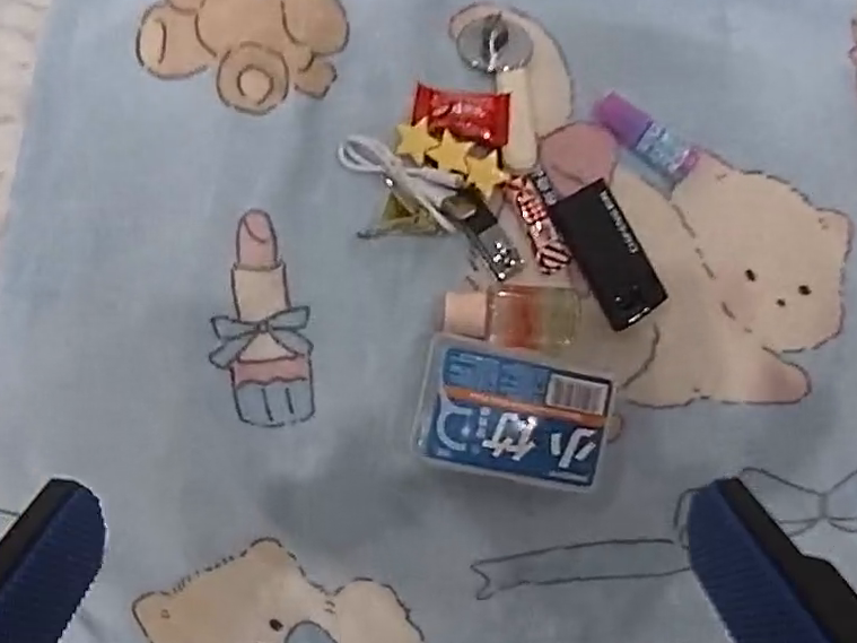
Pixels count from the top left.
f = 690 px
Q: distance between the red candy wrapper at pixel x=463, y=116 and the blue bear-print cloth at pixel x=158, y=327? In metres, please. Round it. 0.18
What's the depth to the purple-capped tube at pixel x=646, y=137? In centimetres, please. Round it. 33
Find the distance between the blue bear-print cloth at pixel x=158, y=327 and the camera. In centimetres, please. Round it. 31
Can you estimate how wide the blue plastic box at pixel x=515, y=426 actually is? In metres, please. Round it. 0.05
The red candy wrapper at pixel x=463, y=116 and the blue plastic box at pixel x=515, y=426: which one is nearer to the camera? blue plastic box
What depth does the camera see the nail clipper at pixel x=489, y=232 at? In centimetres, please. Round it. 32
